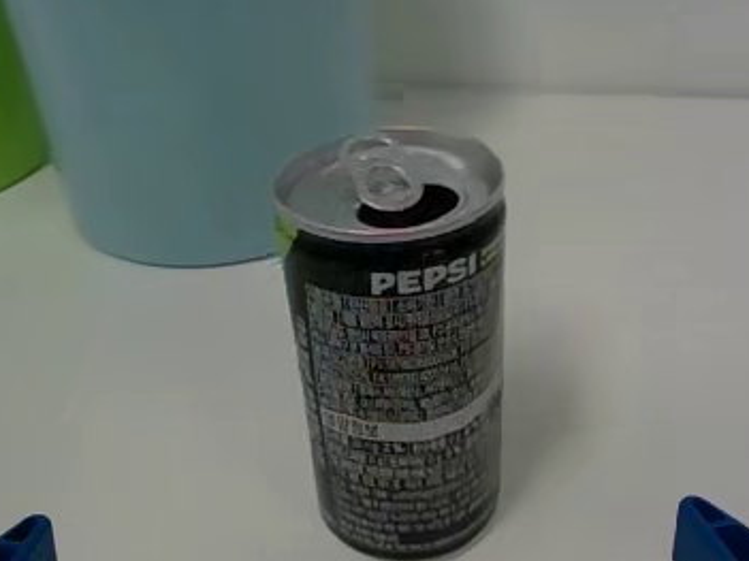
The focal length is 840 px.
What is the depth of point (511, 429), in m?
0.26
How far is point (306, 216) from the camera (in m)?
0.18
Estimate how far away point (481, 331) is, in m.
0.19
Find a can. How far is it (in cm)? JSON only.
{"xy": [395, 271], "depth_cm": 17.3}
